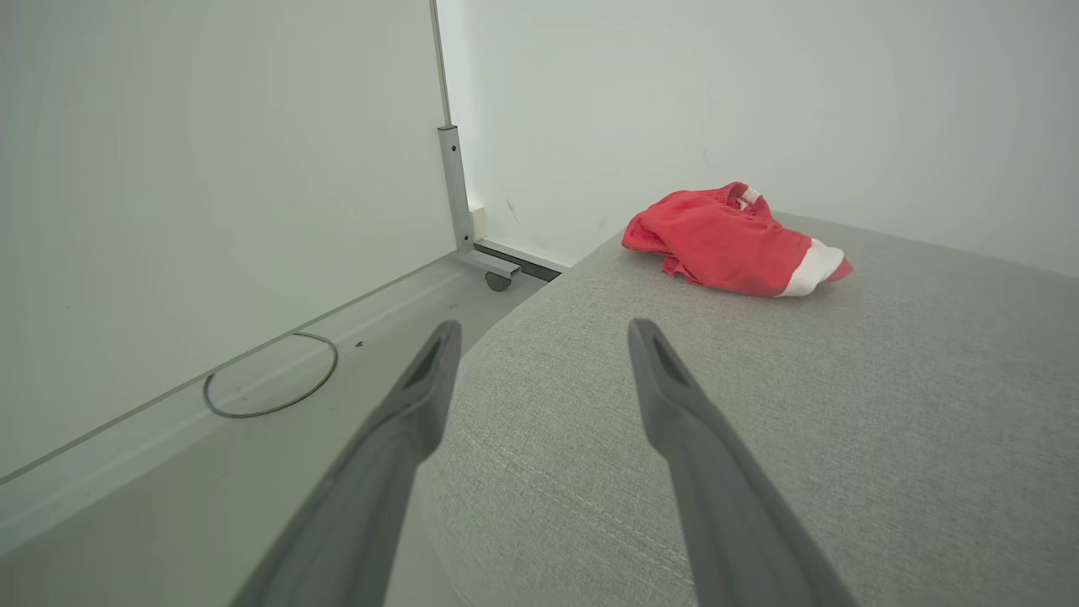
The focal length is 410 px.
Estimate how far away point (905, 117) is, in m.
0.532
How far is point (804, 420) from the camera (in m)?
0.249
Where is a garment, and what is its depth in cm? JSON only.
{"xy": [728, 247], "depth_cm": 34.2}
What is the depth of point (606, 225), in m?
0.877
